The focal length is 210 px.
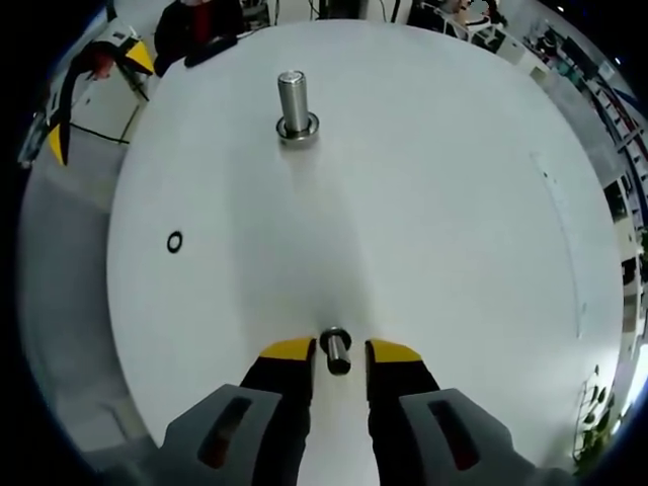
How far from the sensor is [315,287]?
0.142 metres

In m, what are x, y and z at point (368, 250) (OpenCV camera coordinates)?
(0.026, 0.002, 0.148)

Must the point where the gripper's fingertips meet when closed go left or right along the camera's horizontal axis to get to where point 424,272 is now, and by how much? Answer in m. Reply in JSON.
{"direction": "right", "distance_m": 0.064}

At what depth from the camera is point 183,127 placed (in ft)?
0.584

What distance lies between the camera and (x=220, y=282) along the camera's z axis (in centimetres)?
14.0

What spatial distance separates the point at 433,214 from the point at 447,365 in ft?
0.393

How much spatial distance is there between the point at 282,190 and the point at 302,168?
0.081 feet

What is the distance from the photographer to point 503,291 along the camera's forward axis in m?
0.143

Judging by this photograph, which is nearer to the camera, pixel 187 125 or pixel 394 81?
pixel 187 125

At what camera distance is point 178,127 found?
0.586 feet

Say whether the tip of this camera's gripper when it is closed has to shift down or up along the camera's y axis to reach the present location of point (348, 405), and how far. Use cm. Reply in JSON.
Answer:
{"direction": "down", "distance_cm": 4.9}

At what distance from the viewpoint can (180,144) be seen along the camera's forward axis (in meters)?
0.171

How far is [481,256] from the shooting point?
150 mm

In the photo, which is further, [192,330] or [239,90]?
[239,90]

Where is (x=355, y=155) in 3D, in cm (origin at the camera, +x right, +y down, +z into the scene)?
(2.1, -7.7, 16.8)

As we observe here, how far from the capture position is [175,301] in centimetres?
13.5

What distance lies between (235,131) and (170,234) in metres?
0.115

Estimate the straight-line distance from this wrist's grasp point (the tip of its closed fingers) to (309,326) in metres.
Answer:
0.023

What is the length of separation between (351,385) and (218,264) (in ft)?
0.422

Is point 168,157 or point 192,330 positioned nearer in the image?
point 192,330

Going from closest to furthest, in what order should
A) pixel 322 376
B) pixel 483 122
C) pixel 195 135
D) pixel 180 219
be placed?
pixel 322 376 → pixel 180 219 → pixel 195 135 → pixel 483 122

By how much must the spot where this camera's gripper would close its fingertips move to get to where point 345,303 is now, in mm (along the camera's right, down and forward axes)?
(6, -25, 14)

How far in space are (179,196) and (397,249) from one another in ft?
0.626

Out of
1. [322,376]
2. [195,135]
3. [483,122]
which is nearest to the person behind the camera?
[322,376]

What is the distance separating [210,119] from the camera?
179 mm

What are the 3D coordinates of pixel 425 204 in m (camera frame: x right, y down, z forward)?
(0.076, -0.035, 0.159)

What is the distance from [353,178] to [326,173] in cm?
2.2
